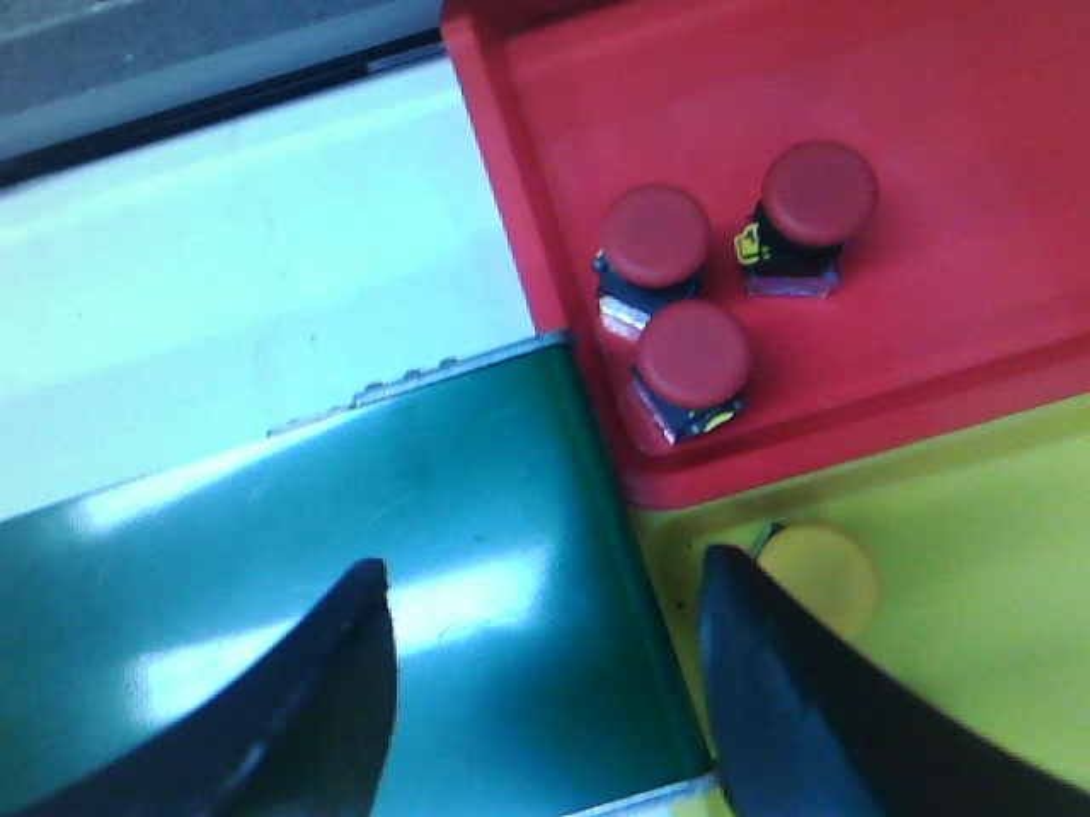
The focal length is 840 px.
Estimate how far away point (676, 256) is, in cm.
28.7
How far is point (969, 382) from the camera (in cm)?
32.4
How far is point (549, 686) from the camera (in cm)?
27.0
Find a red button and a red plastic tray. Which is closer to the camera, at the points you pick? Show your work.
Red button: pixel (694, 356), depth: about 27.7 cm
Red plastic tray: pixel (956, 327), depth: about 34.7 cm
Comparison: 27.7 < 34.7
Closer: red button
